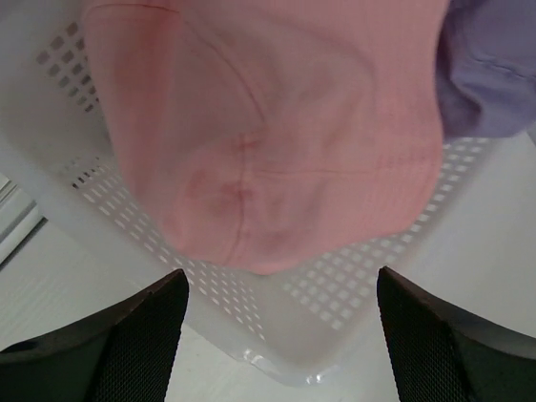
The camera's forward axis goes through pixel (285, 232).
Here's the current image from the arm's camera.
Q1. Position of the pink hat w.r.t. the fingertips, camera axes x right, y down, z forward, in cm.
A1. (-0.3, -7.2, 3.8)

